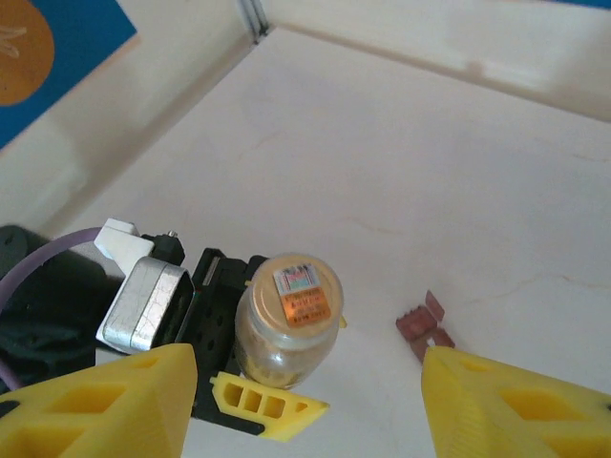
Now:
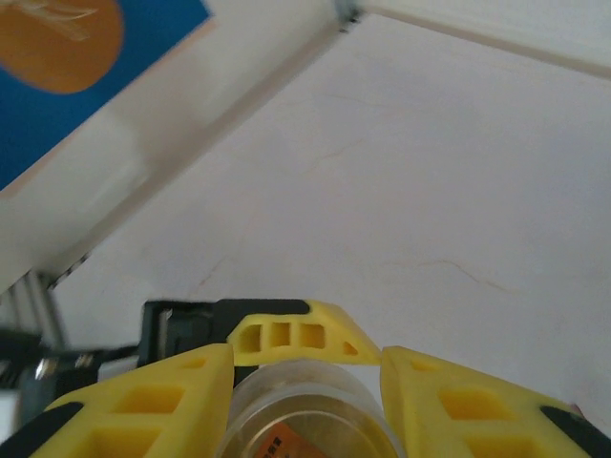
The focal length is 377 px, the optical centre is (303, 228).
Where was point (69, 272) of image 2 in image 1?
hidden
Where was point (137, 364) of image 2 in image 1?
moved
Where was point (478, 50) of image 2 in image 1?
[364, 56]
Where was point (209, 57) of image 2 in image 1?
[138, 69]
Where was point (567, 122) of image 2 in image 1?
[427, 109]
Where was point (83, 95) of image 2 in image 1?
[21, 106]
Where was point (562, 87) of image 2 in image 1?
[423, 83]
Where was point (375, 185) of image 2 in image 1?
[292, 167]
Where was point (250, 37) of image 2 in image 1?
[174, 50]
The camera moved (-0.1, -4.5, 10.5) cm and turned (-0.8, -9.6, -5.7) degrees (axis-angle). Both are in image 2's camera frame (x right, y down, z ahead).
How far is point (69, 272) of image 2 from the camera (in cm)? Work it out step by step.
Same point in image 1: hidden, so can't triangulate
Depth by eye ≈ 60.5 cm
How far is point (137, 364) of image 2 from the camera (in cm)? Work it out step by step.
Same point in image 1: it moved, so can't triangulate
Depth by eye ≈ 15.8 cm
